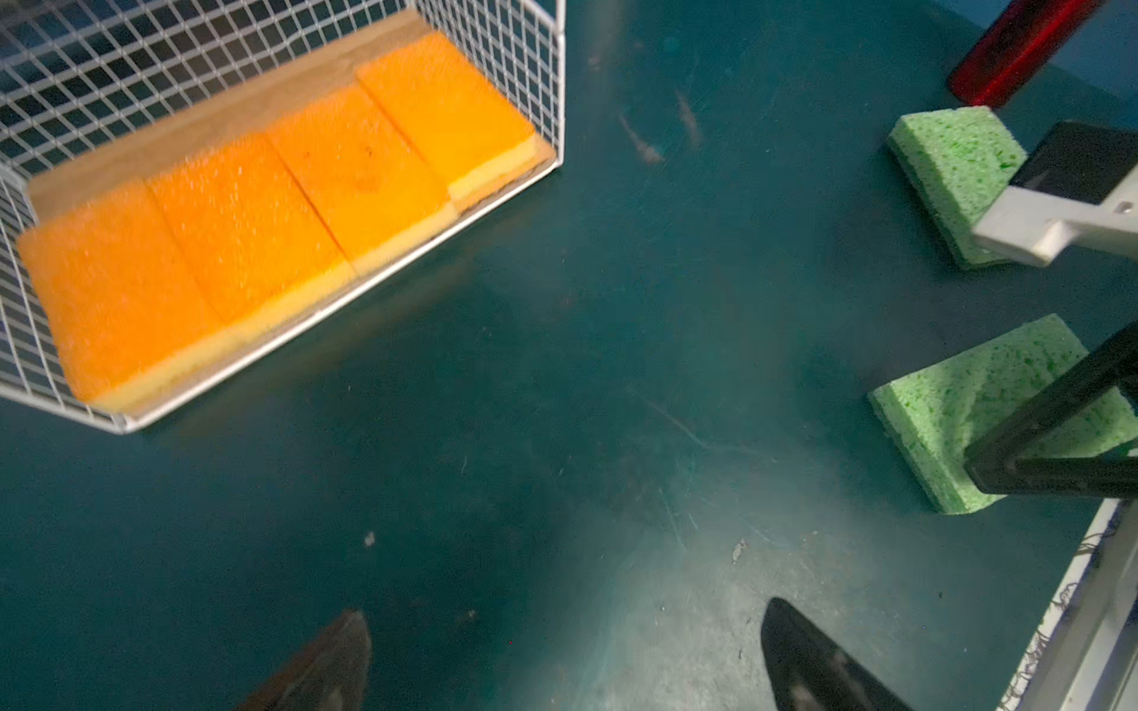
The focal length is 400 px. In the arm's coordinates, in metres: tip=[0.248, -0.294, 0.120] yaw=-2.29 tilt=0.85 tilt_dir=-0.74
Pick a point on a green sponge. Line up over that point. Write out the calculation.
Green sponge: at (950, 401)
Spot straight below the gripper: (550, 597)
Gap right in the image ≈ 0.211 m
Gap up in the image ≈ 0.087 m
Image right, in the arm's axes = (cos(yaw), sin(yaw)) = (cos(-2.29), sin(-2.29)) = (-0.659, -0.752)
Image up, in the arm's axes = (-sin(yaw), cos(yaw)) = (0.752, -0.659)
Move = gap right * image right + gap up * image up = 0.211 * (-0.659, -0.752) + 0.087 * (0.752, -0.659) = (-0.074, -0.216) m
New position = tip + move = (0.248, -0.294) + (-0.074, -0.216) = (0.174, -0.510) m
Length of the move = sqrt((-0.074)^2 + (-0.216)^2) = 0.228 m
Already lined up (within 0.02 m)? 0.228 >= 0.02, so no
